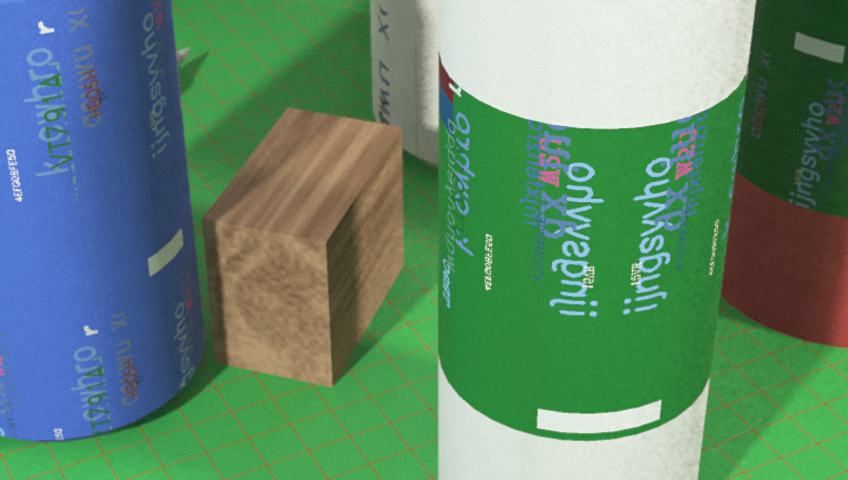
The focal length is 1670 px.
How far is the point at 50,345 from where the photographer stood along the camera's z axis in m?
0.381

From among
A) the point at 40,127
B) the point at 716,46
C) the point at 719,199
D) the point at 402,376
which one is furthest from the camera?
the point at 402,376

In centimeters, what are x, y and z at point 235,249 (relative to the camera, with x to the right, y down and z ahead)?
(-4.6, 0.2, 40.6)

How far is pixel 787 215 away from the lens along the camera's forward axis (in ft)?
1.377

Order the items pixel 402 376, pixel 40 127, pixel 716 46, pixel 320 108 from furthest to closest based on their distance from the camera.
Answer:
pixel 320 108
pixel 402 376
pixel 40 127
pixel 716 46

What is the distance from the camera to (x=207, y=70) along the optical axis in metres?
0.556

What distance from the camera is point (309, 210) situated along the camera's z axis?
40.7cm

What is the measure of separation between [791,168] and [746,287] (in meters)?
0.042

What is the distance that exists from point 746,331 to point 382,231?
0.099 m

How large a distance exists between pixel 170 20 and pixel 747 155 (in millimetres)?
150

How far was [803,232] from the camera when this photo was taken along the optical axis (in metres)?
0.419

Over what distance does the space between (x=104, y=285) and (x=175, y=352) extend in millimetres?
34

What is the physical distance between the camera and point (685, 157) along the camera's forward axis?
1.019 ft

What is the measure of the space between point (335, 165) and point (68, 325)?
0.272 feet

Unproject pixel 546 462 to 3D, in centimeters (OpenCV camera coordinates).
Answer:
(2.6, 4.7, 35.0)

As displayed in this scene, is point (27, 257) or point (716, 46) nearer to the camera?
point (716, 46)

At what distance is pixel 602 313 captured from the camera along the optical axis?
32.6cm

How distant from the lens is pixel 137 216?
1.229 ft

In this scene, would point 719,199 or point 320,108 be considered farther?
point 320,108

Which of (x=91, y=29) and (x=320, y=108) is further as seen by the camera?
(x=320, y=108)

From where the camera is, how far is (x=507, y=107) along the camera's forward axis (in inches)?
12.06

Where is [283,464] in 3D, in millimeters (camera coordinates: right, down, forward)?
(-33, 53, 398)

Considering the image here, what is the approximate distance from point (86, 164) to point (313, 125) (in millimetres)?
93
